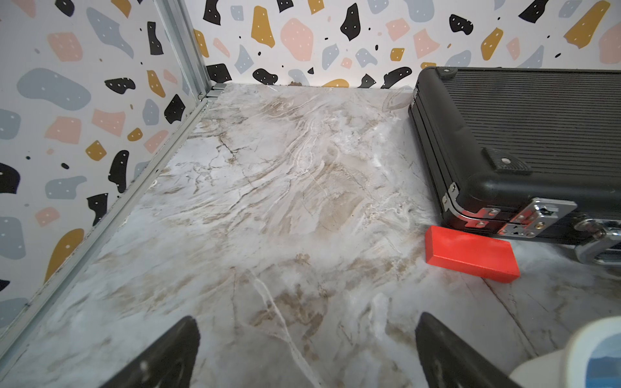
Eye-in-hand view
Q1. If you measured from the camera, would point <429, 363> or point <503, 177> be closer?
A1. Point <429, 363> sits closer.

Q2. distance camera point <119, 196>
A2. Approximately 300 mm.

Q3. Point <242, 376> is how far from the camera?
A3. Looks like 139 mm.

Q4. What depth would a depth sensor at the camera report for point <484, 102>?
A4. That's 220 mm.

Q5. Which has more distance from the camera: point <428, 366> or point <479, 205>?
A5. It's point <479, 205>.

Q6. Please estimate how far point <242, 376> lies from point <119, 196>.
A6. 292 mm

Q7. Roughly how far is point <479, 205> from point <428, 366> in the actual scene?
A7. About 125 mm apart.

